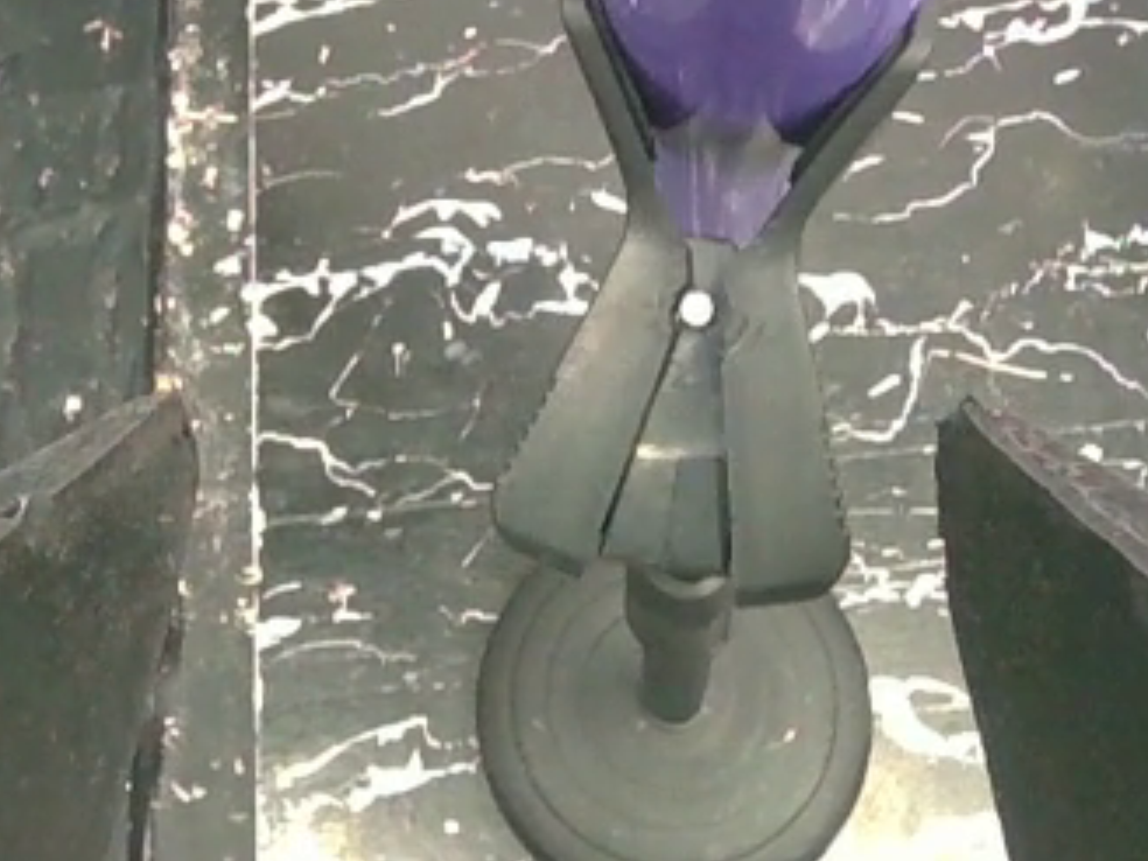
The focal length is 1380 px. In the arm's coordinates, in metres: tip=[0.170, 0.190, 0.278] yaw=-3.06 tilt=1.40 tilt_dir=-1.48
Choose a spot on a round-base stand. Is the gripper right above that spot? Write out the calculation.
Round-base stand: pixel (666, 817)
Where the gripper would land: (558, 434)
Offset right in the picture ≈ 0.020 m
Offset up in the picture ≈ 0.000 m
Picture right, in the arm's axes = (cos(yaw), sin(yaw)) = (cos(-3.06), sin(-3.06)) = (-0.997, -0.082)
Picture up, in the arm's axes = (-sin(yaw), cos(yaw)) = (0.082, -0.997)
Move = offset right × picture right + offset up × picture up = 0.020 × (-0.997, -0.082) + 0.000 × (0.082, -0.997) = (-0.020, -0.002) m
New position = tip + move = (0.170, 0.190) + (-0.020, -0.002) = (0.150, 0.188) m
Length of the move = √((-0.020)² + (-0.002)²) = 0.02010 m
Lined up (within 0.02 m)? 0.02010 ≥ 0.02, so no
